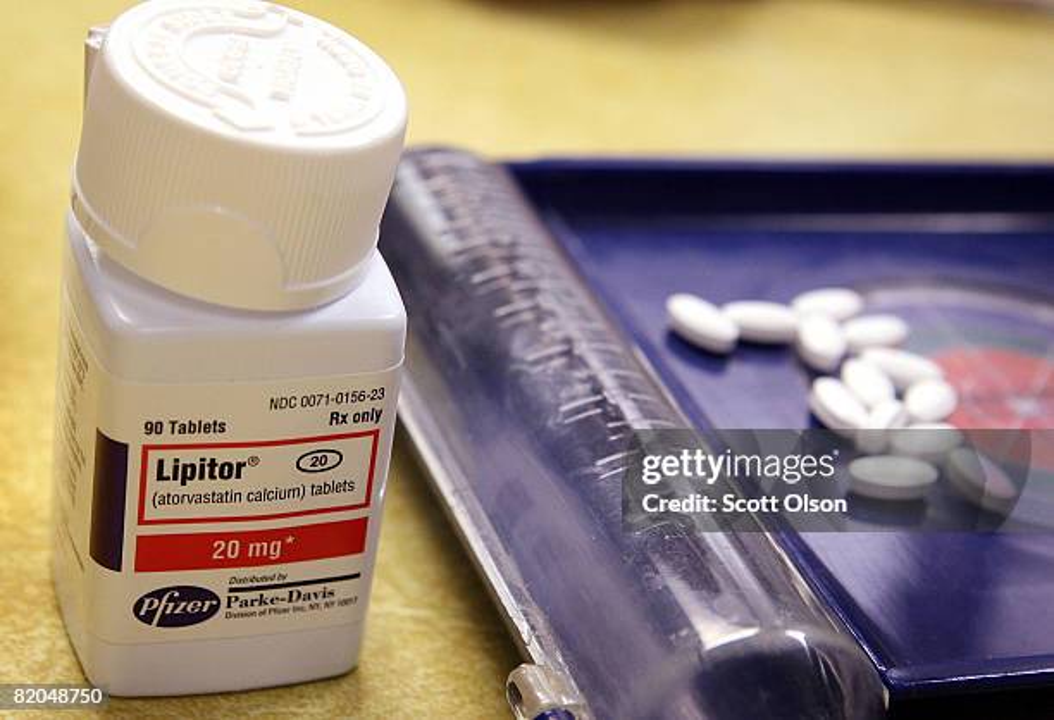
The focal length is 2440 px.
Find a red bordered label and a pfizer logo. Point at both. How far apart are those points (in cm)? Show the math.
Red bordered label: at (255, 479), depth ≈ 30.3 cm
Pfizer logo: at (176, 607), depth ≈ 30.7 cm
Offset across the image ≈ 1.9 cm
Depth offset = 30.7 − 30.3 = 0.4 cm
Total distance = √(offset across the image² + depth offset²) = √(1.9² + 0.4²) = 1.9 cm
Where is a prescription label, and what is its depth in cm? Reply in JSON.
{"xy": [217, 498], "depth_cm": 30.2}
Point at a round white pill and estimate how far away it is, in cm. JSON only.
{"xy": [891, 477], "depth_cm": 35.8}
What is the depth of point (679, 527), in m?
0.322
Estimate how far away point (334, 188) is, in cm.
28.9
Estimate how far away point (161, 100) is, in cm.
28.4
